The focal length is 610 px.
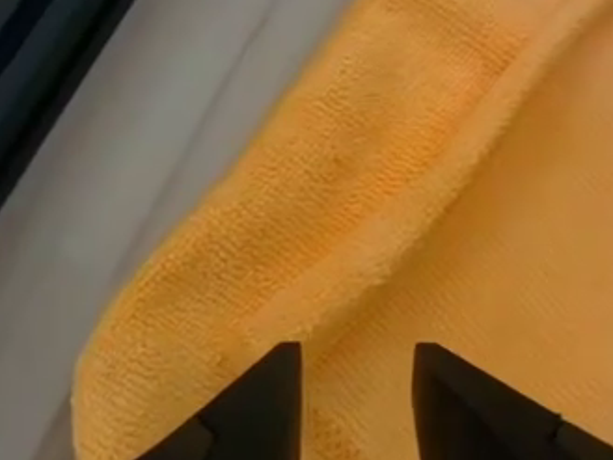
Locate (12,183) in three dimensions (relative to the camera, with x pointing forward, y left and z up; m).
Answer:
(0.157, 0.076, 0.012)

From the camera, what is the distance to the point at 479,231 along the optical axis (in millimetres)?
150

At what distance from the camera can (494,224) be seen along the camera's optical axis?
0.494 ft

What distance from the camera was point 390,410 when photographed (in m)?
0.138

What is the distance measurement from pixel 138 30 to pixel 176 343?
91 millimetres

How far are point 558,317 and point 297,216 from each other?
68 mm

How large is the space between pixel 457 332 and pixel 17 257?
4.38 inches

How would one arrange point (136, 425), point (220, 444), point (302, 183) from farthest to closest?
point (302, 183), point (136, 425), point (220, 444)

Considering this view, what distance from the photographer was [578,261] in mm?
149

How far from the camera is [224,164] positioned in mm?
161

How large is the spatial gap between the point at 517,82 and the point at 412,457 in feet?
0.313

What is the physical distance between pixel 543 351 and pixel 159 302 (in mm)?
90

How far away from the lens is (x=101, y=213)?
157 mm

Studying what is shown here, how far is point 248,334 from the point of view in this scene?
134mm

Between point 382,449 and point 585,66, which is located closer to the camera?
point 382,449

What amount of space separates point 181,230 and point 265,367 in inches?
2.35

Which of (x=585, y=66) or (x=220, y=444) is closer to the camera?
(x=220, y=444)

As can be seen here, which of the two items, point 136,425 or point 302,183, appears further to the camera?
point 302,183

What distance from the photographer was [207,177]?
0.160 metres

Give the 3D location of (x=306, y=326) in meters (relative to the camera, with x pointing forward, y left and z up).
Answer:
(0.134, 0.000, -0.022)

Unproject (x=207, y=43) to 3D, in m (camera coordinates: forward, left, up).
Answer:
(0.171, 0.027, 0.051)

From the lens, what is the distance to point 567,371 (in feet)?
0.459

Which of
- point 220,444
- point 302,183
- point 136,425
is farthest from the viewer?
point 302,183
